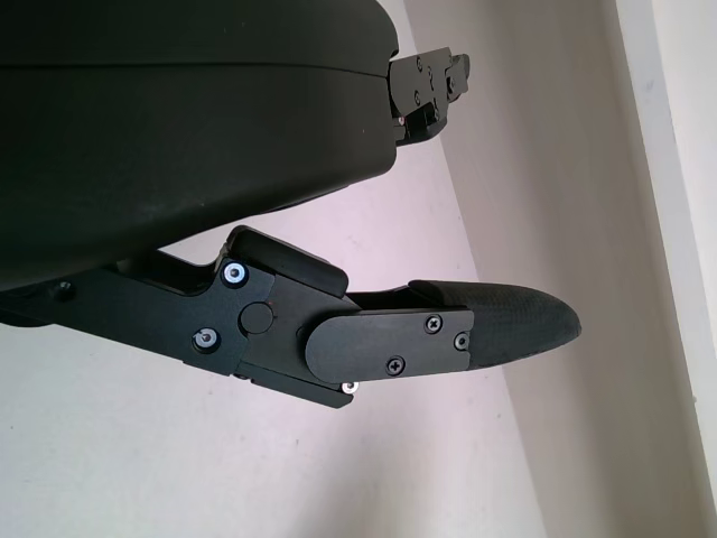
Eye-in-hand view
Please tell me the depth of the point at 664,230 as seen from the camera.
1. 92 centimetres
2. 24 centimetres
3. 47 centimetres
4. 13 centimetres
3. 47 centimetres
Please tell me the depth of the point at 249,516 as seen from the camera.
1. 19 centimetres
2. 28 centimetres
1. 19 centimetres
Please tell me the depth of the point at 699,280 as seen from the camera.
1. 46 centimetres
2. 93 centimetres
1. 46 centimetres
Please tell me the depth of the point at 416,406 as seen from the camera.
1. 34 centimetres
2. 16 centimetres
1. 34 centimetres
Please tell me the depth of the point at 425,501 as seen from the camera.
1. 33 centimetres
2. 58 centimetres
1. 33 centimetres
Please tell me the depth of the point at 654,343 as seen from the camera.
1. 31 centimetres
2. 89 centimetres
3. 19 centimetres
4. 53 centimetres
4. 53 centimetres
